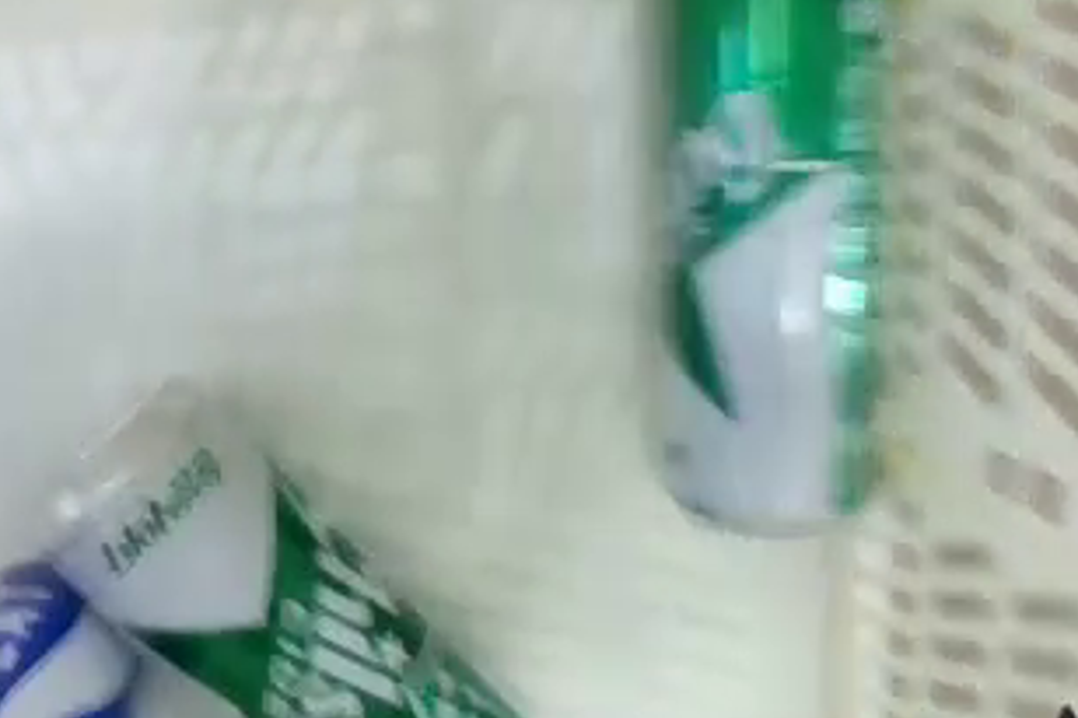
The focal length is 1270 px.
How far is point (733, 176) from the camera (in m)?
0.268
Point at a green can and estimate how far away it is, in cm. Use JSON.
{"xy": [194, 544], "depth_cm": 25.1}
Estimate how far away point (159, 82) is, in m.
0.272
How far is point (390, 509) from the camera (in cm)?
31.0
